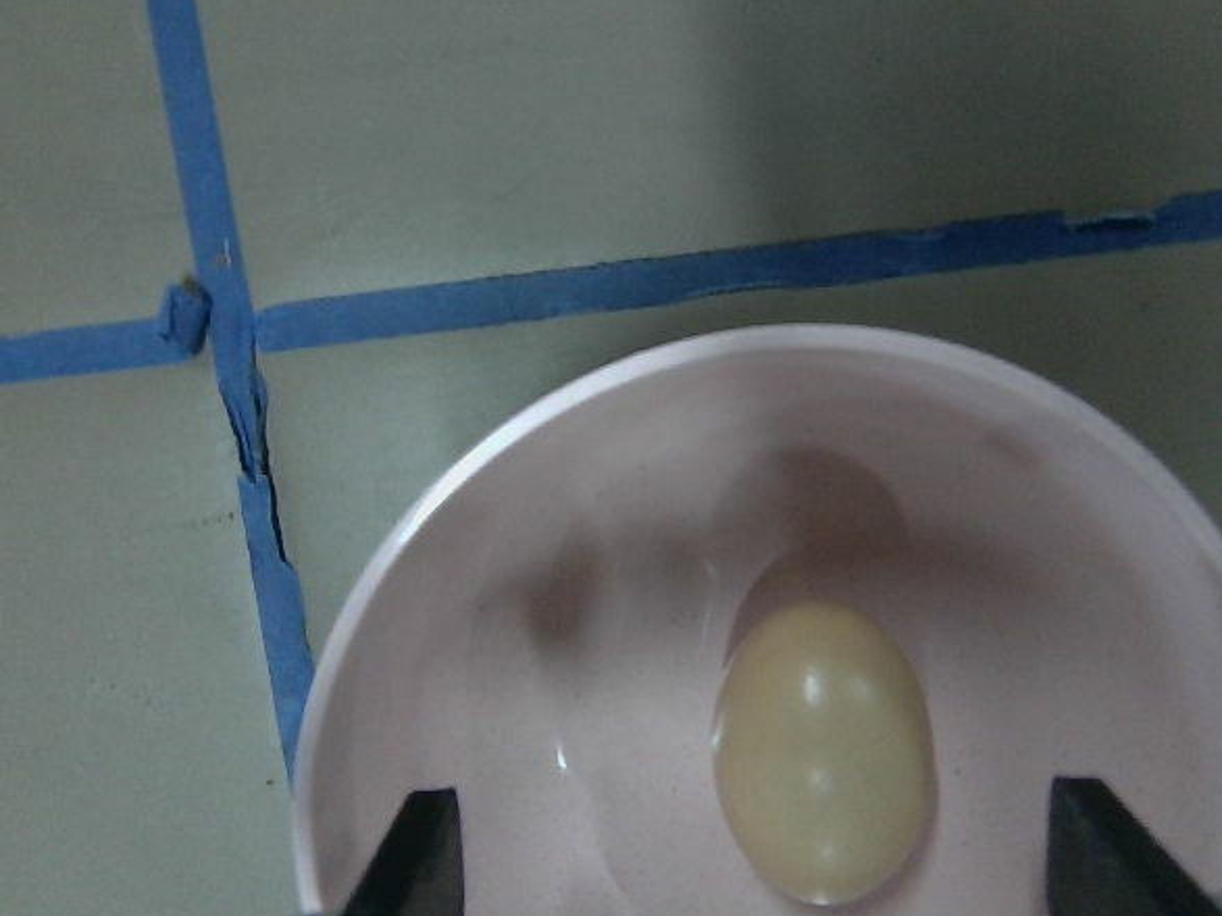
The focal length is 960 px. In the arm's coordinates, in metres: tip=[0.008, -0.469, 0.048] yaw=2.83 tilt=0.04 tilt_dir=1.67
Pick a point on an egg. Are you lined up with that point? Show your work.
Egg: pixel (821, 723)
Where the gripper would land: (737, 760)
Gap right in the picture ~ 0.015 m
Gap up in the picture ~ 0.008 m
Picture right, in the arm's axes = (cos(yaw), sin(yaw)) = (cos(2.83), sin(2.83)) = (-0.952, 0.307)
Picture up, in the arm's axes = (-sin(yaw), cos(yaw)) = (-0.307, -0.952)
Move = gap right * picture right + gap up * picture up = 0.015 * (-0.952, 0.307) + 0.008 * (-0.307, -0.952) = (-0.017, -0.003) m
New position = tip + move = (0.008, -0.469) + (-0.017, -0.003) = (-0.009, -0.472) m
Length of the move = sqrt((-0.017)**2 + (-0.003)**2) = 0.017 m
Lined up (within 0.02 m)? 0.017 < 0.02, so yes
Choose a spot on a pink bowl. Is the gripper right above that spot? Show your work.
Pink bowl: pixel (533, 638)
Where the gripper would land: (737, 760)
Gap right in the picture ~ -0.040 m
Gap up in the picture ~ 0.017 m
Picture right, in the arm's axes = (cos(yaw), sin(yaw)) = (cos(2.83), sin(2.83)) = (-0.952, 0.307)
Picture up, in the arm's axes = (-sin(yaw), cos(yaw)) = (-0.307, -0.952)
Move = gap right * picture right + gap up * picture up = -0.040 * (-0.952, 0.307) + 0.017 * (-0.307, -0.952) = (0.033, -0.028) m
New position = tip + move = (0.008, -0.469) + (0.033, -0.028) = (0.041, -0.497) m
Length of the move = sqrt(0.033**2 + (-0.028)**2) = 0.043 m
Lined up (within 0.02 m)? 0.043 >= 0.02, so no
